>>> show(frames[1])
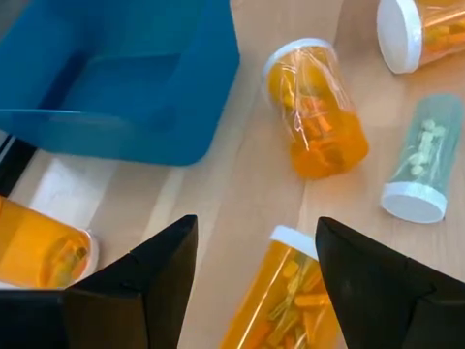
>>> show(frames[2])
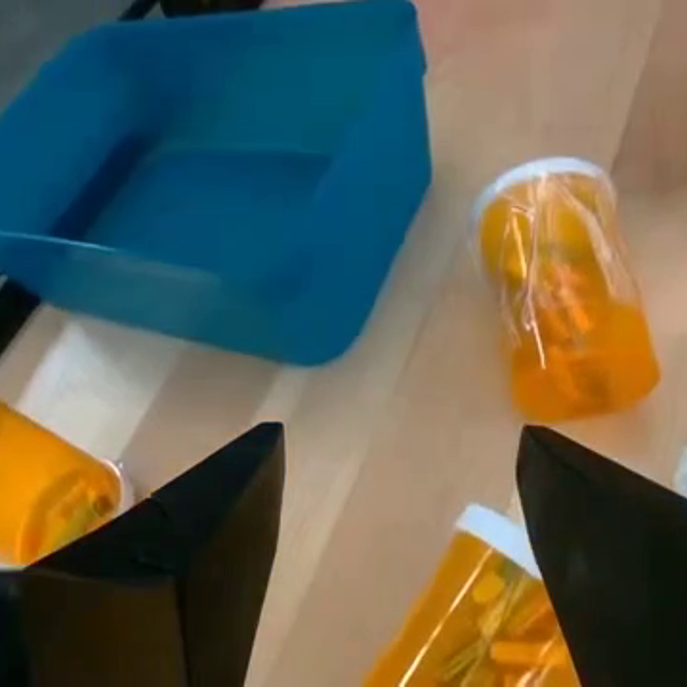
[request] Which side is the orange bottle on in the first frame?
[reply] right
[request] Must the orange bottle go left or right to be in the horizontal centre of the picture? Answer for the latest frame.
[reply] left
